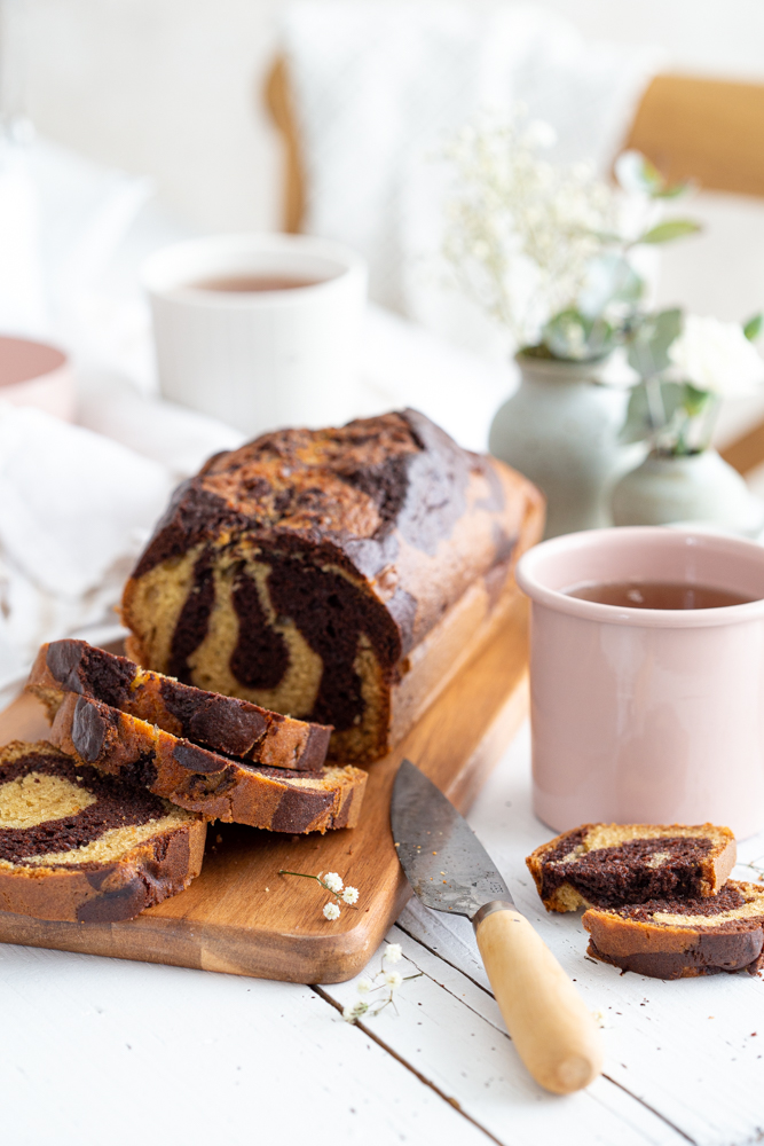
Is the ceramic vase near (564,439) small enough across to fit a 10 centimetres opening? Answer yes or no.
Answer:
Yes
Estimate the white ceramic mug near (258,329)'s real width, not how big it looks in the image. Report lengths in centimeters.
Answer:
8.8
Estimate the distance that separates the ceramic vase near (564,439) and the baby's breath sprig near (332,888). Report lengths in centimeters.
Answer:
26.1
